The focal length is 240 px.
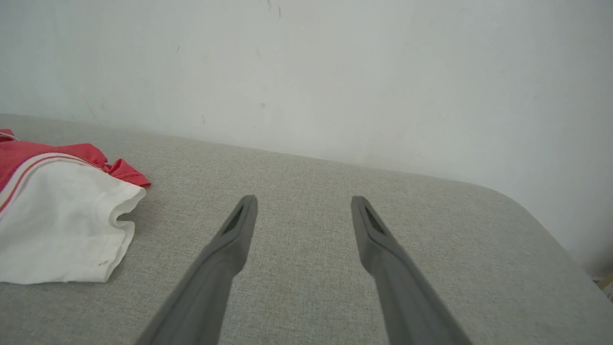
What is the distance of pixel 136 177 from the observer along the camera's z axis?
25.0 cm

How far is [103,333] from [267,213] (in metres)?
0.149

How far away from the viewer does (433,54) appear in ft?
1.215

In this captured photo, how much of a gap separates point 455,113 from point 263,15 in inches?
14.45

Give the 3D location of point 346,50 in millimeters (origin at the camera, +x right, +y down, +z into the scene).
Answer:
(69, -198, 383)

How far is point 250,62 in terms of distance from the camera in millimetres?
411

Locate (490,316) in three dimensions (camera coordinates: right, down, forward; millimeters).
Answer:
(152, 119, 185)

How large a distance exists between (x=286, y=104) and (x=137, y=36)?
0.289 m

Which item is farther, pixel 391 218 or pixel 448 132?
pixel 448 132

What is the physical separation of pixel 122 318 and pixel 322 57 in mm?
405

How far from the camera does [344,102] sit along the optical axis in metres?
0.431

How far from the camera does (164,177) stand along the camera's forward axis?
278mm

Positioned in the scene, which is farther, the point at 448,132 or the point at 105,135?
the point at 448,132

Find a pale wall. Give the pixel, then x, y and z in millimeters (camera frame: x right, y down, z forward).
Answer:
(334, 72), at (52, -170, 403)

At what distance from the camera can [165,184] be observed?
0.266 metres

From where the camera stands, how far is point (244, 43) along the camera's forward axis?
0.395m

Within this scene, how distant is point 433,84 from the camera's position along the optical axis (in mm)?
395

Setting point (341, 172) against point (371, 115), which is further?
point (371, 115)
